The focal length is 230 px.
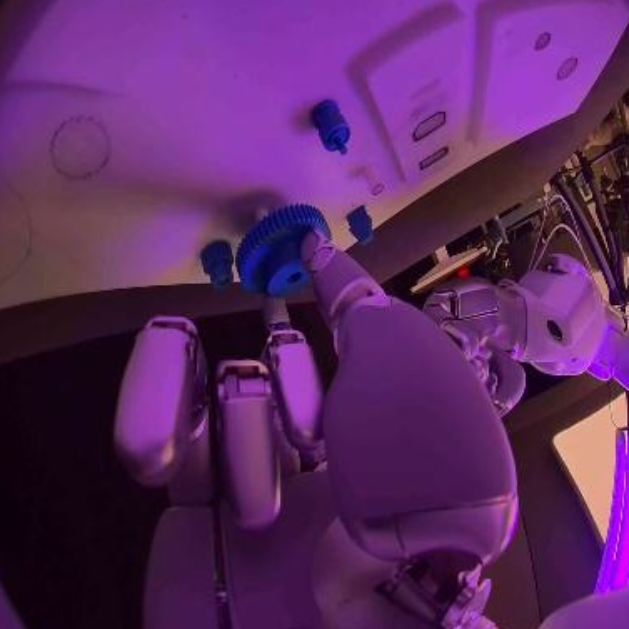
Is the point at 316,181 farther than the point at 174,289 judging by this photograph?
No

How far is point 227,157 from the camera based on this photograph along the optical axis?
94mm

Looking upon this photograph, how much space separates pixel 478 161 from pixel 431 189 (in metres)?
0.058

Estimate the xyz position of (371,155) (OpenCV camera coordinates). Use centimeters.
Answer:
(3.6, -8.6, 13.6)

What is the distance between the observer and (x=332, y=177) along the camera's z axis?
0.143 metres

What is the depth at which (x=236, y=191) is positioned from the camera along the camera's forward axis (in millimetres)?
116

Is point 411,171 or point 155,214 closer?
point 155,214

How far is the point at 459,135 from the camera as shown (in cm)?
12.6

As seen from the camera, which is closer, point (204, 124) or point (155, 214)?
point (204, 124)

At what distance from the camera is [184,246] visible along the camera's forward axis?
0.131 meters

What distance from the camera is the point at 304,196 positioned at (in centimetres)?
14.8

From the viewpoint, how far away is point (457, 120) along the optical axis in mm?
110

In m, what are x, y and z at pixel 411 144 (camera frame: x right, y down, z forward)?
(0.060, -0.090, 0.123)

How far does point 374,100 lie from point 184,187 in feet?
0.315

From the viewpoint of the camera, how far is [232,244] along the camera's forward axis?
0.158 meters

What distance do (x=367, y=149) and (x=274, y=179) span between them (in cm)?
6.1

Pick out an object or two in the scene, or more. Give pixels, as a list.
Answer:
- blue gear (281, 247)

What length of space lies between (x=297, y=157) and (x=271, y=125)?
2.7cm
